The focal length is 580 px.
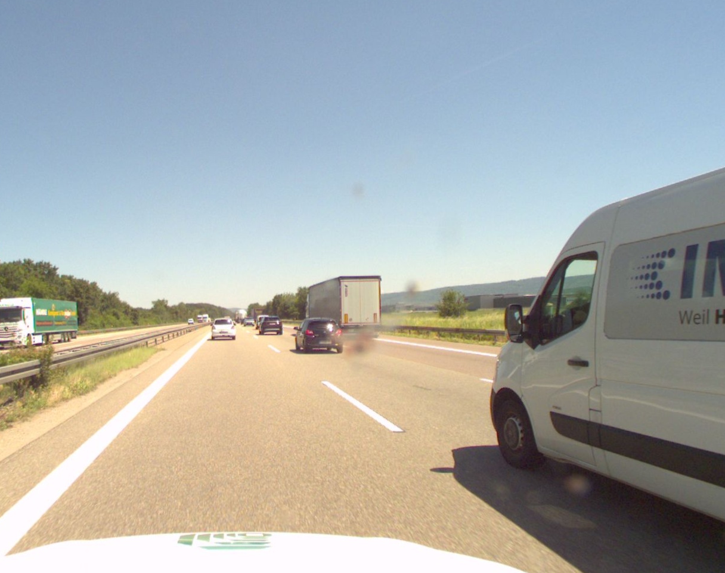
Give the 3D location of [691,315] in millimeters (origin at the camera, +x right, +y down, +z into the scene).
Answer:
(1908, 185, 4162)

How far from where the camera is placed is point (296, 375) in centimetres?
1477

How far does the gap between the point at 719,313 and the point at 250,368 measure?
14.2 meters

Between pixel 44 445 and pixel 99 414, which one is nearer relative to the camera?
pixel 44 445

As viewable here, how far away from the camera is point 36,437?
22.1ft

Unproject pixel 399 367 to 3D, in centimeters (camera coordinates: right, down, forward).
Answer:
(85, 237, 1778)

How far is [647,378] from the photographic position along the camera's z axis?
448 cm

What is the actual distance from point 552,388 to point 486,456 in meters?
1.49

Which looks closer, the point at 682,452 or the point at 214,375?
the point at 682,452

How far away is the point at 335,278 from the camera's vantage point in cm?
3808

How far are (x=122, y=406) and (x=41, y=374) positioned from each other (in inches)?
132

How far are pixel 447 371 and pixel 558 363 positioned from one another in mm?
10993

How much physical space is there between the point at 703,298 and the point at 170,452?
494 centimetres

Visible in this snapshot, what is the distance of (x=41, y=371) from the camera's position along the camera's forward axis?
11.2m

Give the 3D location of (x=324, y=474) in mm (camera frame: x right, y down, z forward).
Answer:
(-417, 1789, 5587)

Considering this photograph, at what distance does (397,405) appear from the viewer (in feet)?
33.3

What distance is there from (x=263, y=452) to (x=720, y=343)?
4.19m

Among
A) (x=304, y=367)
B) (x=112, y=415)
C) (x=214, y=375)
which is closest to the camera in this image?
(x=112, y=415)

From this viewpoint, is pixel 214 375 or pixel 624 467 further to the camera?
pixel 214 375

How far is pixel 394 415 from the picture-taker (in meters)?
9.03

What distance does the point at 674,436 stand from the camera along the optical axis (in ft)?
13.9

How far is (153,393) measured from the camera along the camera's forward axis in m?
11.1

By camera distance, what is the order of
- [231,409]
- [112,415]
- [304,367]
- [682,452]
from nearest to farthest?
[682,452] < [112,415] < [231,409] < [304,367]
